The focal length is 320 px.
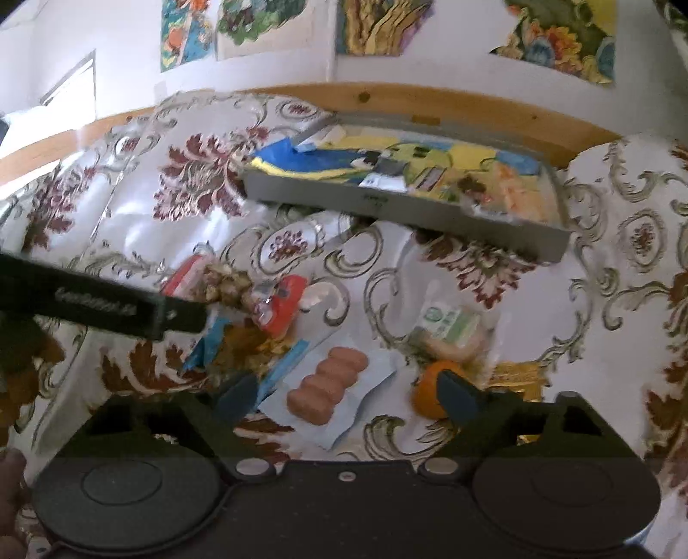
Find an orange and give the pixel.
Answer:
(430, 389)

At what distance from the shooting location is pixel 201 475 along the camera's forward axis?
0.049 meters

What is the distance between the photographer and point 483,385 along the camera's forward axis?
203mm

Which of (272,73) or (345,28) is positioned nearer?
(345,28)

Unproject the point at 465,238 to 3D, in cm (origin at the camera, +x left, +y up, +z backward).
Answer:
(-10.7, 5.2, -27.7)

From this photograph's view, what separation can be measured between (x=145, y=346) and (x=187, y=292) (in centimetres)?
6.9

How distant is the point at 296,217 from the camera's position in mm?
350

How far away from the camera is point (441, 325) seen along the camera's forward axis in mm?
226

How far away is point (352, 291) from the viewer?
0.849ft

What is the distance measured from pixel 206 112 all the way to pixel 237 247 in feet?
0.845

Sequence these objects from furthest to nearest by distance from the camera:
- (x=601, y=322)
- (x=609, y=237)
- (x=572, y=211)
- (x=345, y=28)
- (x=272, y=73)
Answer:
(x=272, y=73) > (x=345, y=28) > (x=572, y=211) > (x=609, y=237) > (x=601, y=322)

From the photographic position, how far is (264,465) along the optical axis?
0.181 feet

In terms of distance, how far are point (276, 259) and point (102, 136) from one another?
41.5cm

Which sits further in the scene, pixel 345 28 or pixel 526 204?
pixel 345 28

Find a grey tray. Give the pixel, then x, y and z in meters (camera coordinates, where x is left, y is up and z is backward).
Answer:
[400,202], at (-0.048, 0.084, -0.280)

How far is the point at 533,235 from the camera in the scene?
0.242m

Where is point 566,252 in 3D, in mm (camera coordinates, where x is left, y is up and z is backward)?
(-206, 41, -252)

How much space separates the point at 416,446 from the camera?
171 mm

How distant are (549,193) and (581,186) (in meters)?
0.048
